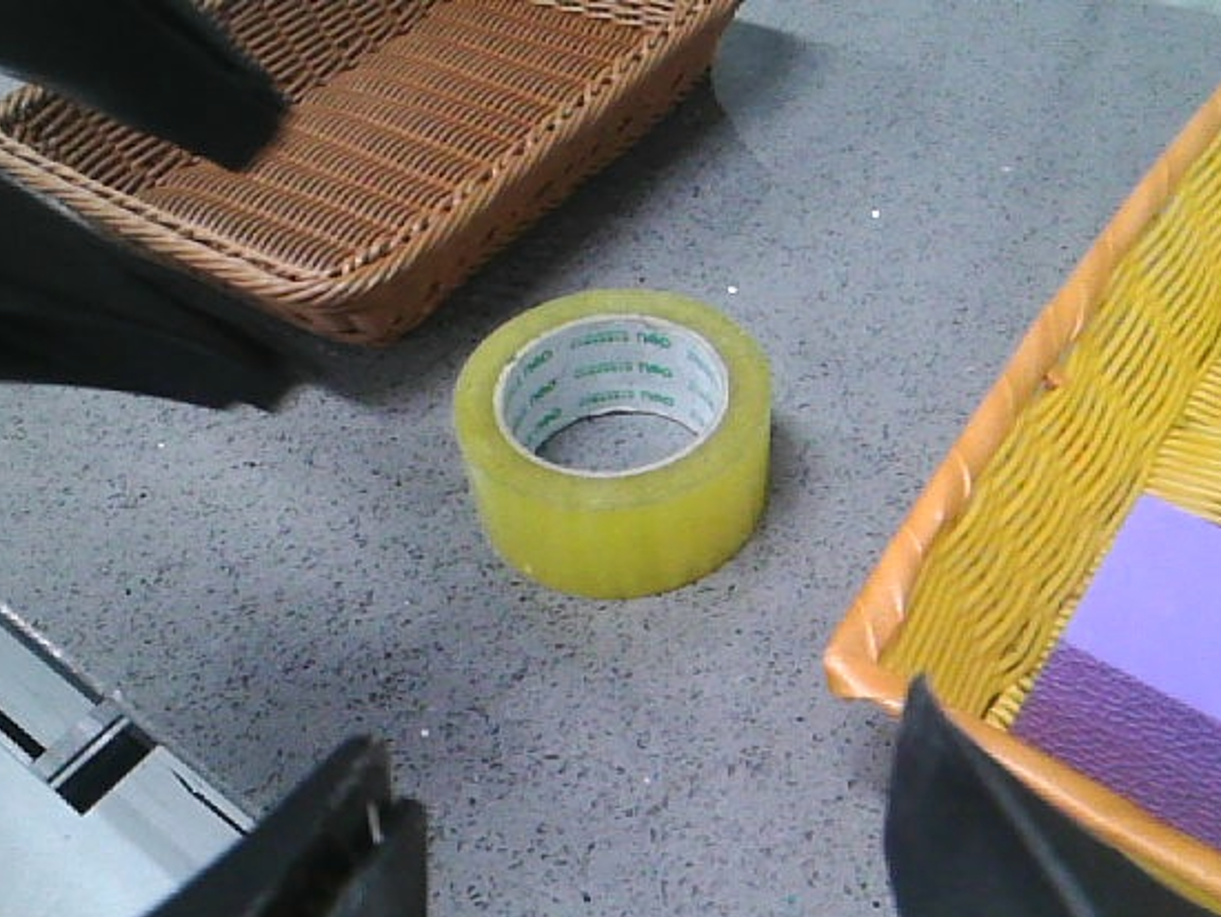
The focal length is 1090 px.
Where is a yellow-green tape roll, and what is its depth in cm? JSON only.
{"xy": [620, 533], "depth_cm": 35.3}
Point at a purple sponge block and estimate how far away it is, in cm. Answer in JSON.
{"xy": [1188, 689], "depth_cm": 26.1}
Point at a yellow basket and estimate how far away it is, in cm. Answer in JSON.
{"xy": [1157, 378], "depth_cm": 39.9}
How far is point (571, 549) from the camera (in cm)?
36.1
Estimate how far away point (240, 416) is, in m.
0.45
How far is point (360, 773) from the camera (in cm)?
10.2
